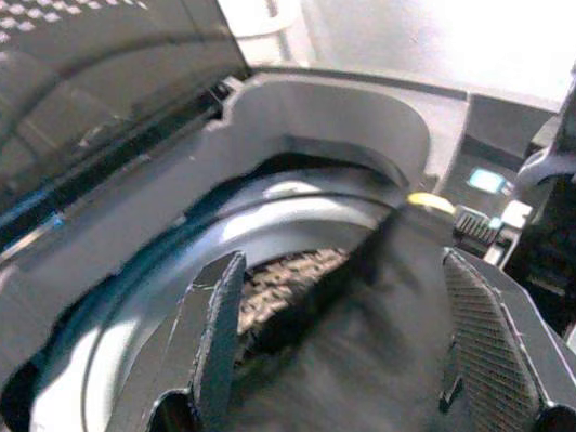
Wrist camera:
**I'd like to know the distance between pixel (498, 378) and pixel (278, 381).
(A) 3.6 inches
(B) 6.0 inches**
(B)

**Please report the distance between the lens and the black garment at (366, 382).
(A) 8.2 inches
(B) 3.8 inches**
(A)

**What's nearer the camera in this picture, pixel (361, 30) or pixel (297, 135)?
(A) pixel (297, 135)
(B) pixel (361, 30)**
(A)

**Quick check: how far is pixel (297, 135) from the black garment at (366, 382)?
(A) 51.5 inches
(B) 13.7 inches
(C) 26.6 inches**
(B)

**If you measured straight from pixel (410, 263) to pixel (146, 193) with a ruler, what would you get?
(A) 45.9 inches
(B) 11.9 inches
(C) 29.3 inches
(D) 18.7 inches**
(B)

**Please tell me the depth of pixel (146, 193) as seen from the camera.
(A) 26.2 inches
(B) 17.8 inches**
(B)

